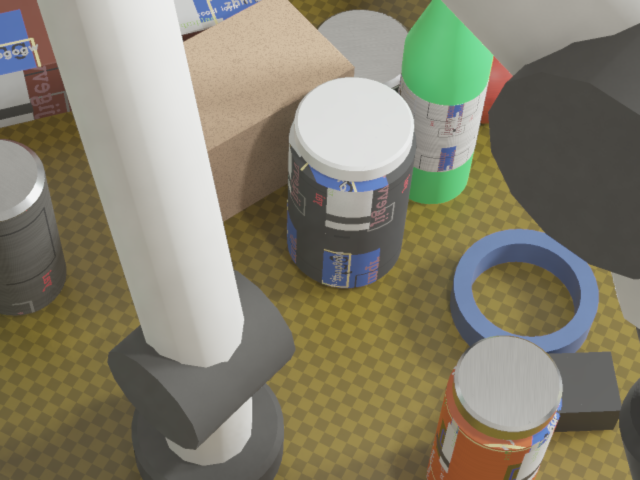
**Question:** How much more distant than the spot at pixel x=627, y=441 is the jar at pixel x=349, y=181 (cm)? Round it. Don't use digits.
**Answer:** thirty-nine centimetres

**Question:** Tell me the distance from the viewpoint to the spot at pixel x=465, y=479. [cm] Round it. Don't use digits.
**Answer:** eighty-two centimetres

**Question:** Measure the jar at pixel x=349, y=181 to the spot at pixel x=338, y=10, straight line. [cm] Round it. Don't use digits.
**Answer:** twenty-nine centimetres

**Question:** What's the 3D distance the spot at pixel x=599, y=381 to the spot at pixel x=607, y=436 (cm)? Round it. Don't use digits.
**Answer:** four centimetres

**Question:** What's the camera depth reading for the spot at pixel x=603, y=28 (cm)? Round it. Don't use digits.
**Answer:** thirty-eight centimetres

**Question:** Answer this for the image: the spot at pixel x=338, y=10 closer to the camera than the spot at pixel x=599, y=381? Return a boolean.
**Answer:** false

